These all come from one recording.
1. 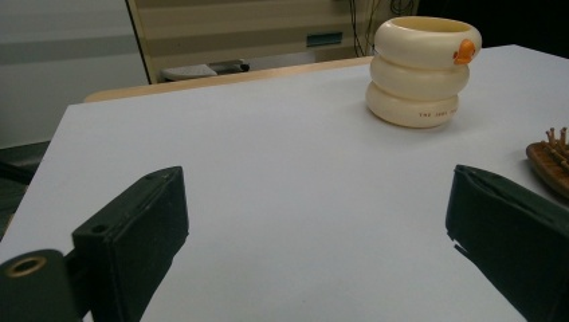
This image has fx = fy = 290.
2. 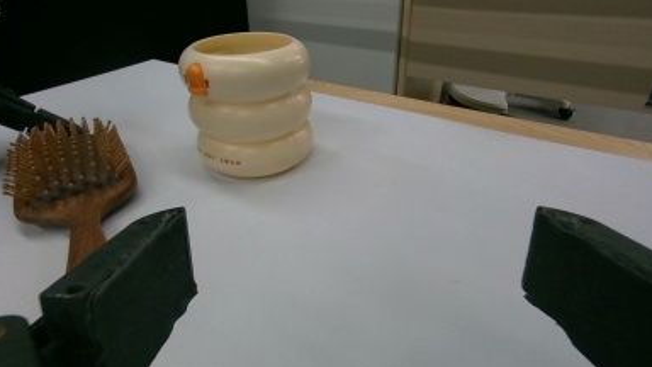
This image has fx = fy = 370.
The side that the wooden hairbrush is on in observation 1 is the right.
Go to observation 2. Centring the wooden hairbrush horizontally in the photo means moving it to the right.
